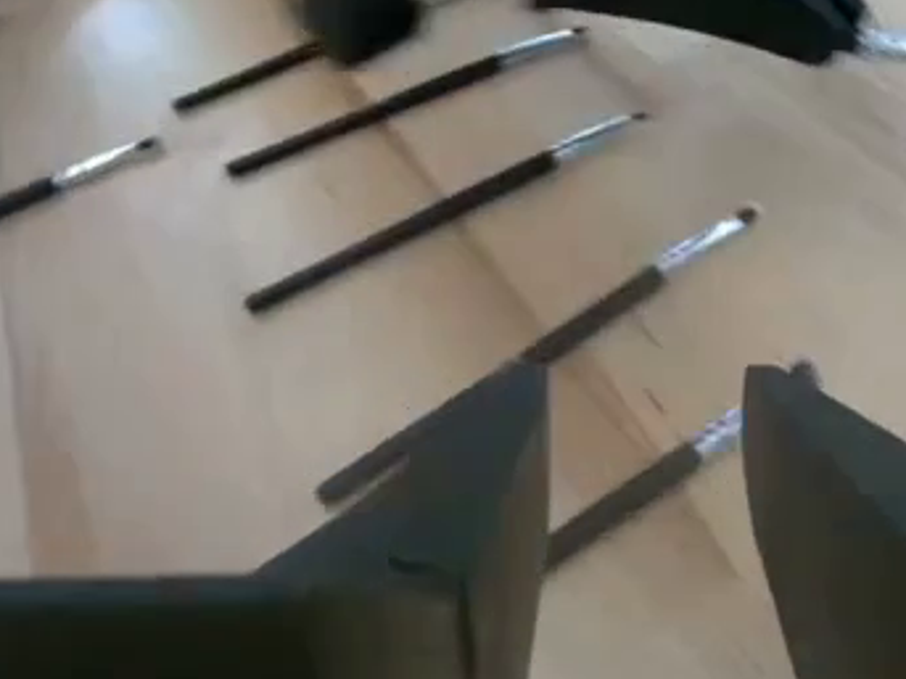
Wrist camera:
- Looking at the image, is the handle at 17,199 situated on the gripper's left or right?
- left
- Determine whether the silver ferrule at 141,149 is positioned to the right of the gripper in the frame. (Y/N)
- N
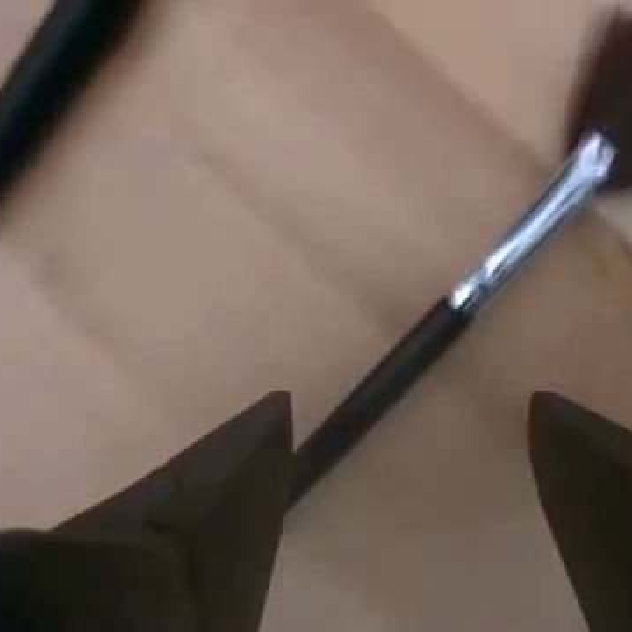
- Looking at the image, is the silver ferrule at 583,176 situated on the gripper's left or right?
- right
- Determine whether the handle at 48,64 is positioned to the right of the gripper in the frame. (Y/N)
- N
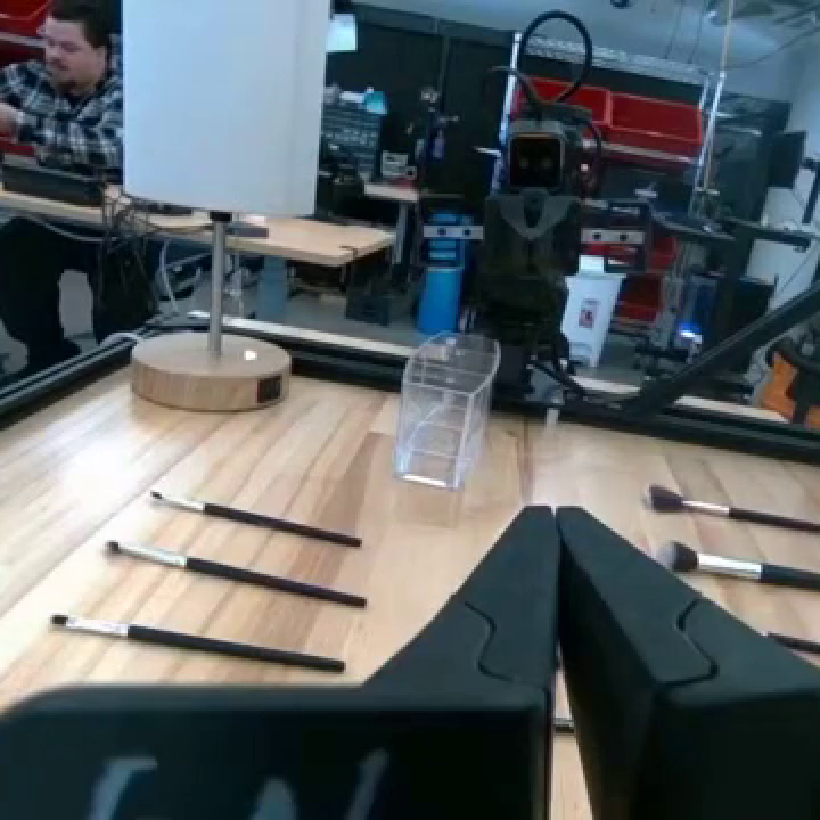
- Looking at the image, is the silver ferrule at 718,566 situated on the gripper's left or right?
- right
